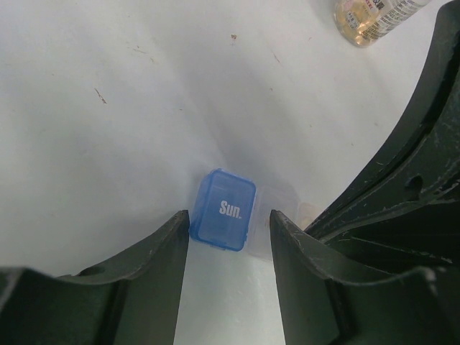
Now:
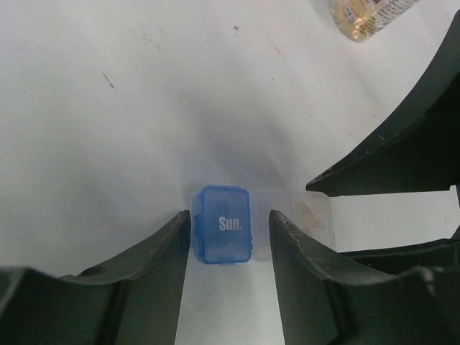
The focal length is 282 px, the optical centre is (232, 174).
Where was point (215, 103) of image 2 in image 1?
[212, 116]
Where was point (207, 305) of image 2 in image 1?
[201, 326]
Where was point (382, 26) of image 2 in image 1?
[385, 31]
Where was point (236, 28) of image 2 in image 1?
[233, 37]
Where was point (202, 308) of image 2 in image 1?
[196, 330]
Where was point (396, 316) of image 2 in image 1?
on the gripper
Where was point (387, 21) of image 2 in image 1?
[390, 27]
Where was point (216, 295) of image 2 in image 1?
[211, 315]
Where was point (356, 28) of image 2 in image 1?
[359, 33]
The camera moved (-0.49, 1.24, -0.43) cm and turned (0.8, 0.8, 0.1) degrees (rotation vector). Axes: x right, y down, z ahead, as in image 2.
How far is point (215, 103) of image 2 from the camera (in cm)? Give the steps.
Match in image 1: (212, 116)
Lens distortion: small
Corrected for the turn = (212, 116) rotated by (-0.8, -0.8, -0.1) degrees = (208, 120)
Shift in y = 120 - 103 = 17 px
Pixels from centre = 120 - 174 = -54 px
Depth = (focal length · move down - pixels from centre · move ahead) / shift = (282 · 1.24 - (-54) · (-0.43)) / 17 = (349.68 - 23.22) / 17 = 326.46 / 17 = 19.2 cm
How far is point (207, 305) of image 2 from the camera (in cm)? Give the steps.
Match in image 1: (201, 326)
Lens distortion: small
Corrected for the turn = (201, 326) rotated by (-0.8, -0.8, -0.1) degrees = (197, 331)
Shift in y = 331 - 305 = 26 px
Pixels from centre = 331 - 174 = 157 px
Depth = (focal length · move down - pixels from centre · move ahead) / shift = (282 · 1.24 - 157 · (-0.43)) / 26 = (349.68 - (-67.51)) / 26 = 417.19 / 26 = 16.0 cm
